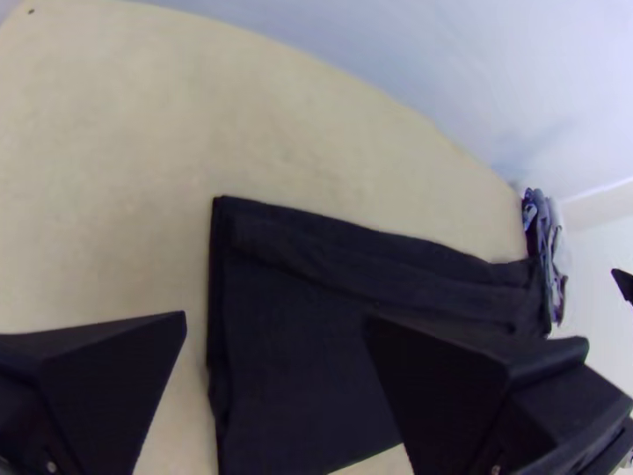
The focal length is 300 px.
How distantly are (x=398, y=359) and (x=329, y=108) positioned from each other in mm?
250

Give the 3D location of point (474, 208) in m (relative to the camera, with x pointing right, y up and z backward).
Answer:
(0.247, 0.046, -0.425)

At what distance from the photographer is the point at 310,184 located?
9.40 inches

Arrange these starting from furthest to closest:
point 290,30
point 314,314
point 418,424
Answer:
point 290,30, point 314,314, point 418,424

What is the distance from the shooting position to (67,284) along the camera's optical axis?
0.124 meters

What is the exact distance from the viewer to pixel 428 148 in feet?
1.232

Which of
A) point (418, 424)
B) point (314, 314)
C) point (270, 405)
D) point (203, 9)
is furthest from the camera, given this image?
point (203, 9)

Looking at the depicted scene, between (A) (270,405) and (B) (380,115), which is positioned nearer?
(A) (270,405)

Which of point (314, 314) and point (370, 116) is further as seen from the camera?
point (370, 116)

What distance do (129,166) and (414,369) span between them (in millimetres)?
184

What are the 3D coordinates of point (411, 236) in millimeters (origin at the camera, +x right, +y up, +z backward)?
(98, 2, -302)

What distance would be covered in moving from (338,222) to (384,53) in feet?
0.929

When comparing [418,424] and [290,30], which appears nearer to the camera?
[418,424]

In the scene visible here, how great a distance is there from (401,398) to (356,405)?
15.9 cm

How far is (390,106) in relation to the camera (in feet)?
1.133

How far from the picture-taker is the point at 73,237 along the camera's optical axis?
0.428 feet

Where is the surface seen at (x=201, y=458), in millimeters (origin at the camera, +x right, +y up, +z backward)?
(-67, -140, -143)

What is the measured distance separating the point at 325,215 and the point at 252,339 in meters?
0.113

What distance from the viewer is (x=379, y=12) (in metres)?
0.289

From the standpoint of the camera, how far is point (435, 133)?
0.405 metres

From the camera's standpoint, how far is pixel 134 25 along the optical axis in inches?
6.85

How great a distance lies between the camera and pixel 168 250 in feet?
0.539

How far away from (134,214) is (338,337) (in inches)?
6.41
